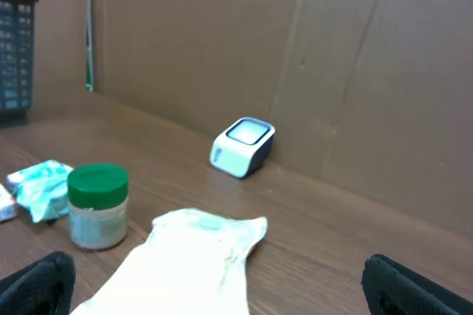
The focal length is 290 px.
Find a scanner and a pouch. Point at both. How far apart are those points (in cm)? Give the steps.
Scanner: at (244, 147), depth ≈ 56.7 cm
Pouch: at (183, 269), depth ≈ 30.6 cm
Offset in the image plane ≈ 16.2 cm
Depth offset = 56.7 - 30.6 = 26.1 cm
Straight-line distance = √(offset in the image plane² + depth offset²) = √(16.2² + 26.1²) = 30.7 cm
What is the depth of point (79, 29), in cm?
101.8
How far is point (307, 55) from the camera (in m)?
0.586
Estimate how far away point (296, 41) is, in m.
0.592
